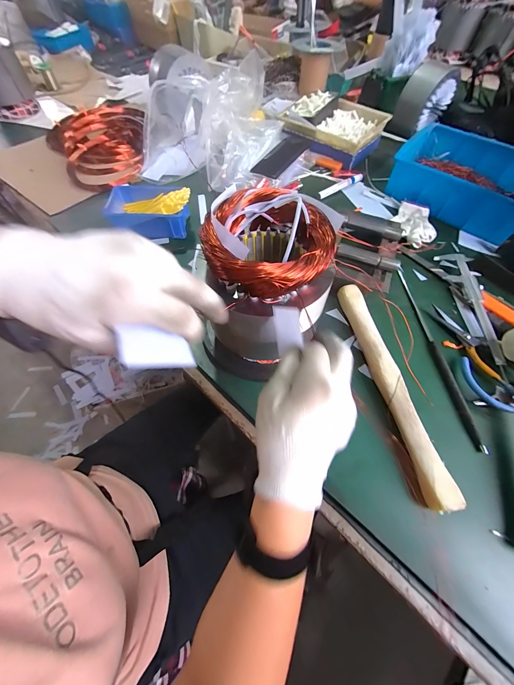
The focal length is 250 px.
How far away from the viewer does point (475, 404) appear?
361mm

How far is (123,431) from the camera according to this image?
53.6 cm

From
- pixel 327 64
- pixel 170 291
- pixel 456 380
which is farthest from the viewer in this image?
pixel 327 64

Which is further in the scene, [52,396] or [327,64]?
[52,396]

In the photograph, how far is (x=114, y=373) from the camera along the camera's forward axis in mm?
963

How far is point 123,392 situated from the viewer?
0.943 m

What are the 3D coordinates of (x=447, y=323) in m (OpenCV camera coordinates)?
(0.324, -0.033, 0.431)

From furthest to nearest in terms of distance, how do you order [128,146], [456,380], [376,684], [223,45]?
[223,45]
[128,146]
[376,684]
[456,380]

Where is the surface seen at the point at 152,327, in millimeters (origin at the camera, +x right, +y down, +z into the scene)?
(-69, -10, 168)

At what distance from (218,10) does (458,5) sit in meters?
0.992

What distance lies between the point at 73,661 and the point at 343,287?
482 mm

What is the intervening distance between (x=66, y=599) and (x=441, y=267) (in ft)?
2.262

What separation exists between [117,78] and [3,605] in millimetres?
1600

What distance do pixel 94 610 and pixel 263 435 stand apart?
18.7cm

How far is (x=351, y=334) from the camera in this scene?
0.422m

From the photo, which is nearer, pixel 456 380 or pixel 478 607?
pixel 478 607

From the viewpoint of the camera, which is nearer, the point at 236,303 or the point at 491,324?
the point at 236,303

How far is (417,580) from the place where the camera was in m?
0.272

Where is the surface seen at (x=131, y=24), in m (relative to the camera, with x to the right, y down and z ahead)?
(-0.566, -1.441, 1.145)

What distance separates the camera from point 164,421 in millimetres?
564

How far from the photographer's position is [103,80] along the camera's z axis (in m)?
0.977

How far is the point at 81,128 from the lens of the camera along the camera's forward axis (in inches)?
27.41

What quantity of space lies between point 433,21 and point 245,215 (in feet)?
2.874
